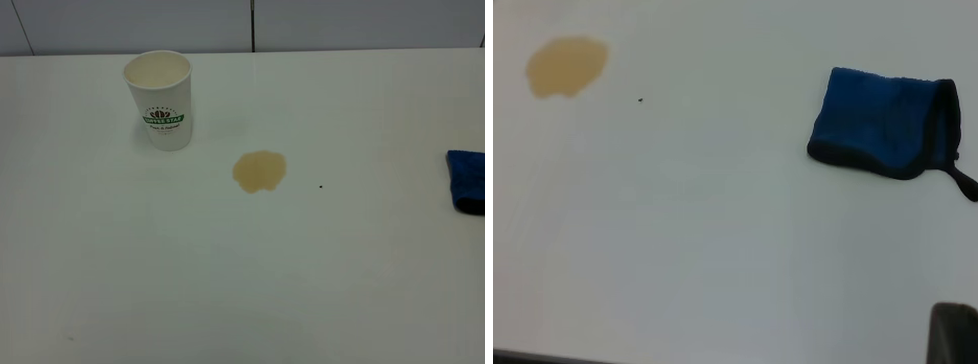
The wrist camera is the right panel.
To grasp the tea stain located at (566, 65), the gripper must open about 7 cm.
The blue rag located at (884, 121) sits 58 cm from the camera.
